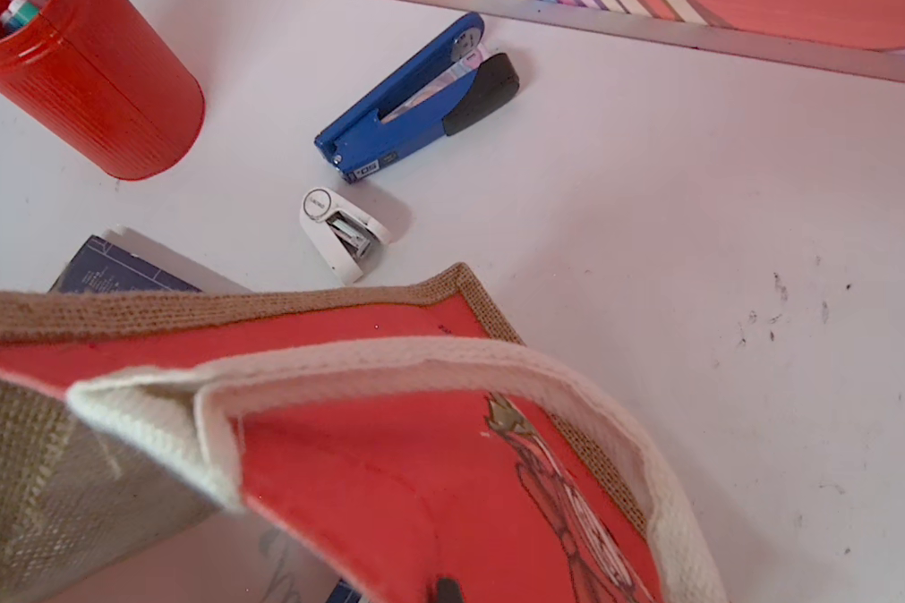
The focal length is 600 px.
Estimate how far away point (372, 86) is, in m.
0.49
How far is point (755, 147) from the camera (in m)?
0.41
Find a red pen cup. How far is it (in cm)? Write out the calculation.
Pixel: (87, 69)
Edges: (14, 102), (129, 2)
Apparent span = √((129 − 14)² + (102 − 2)²) = 152 px
True span ≈ 9.9 cm
Distance = focal length × true span / apparent span = 600 × 9.9 / 152 = 39.1 cm
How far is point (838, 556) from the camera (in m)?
0.33
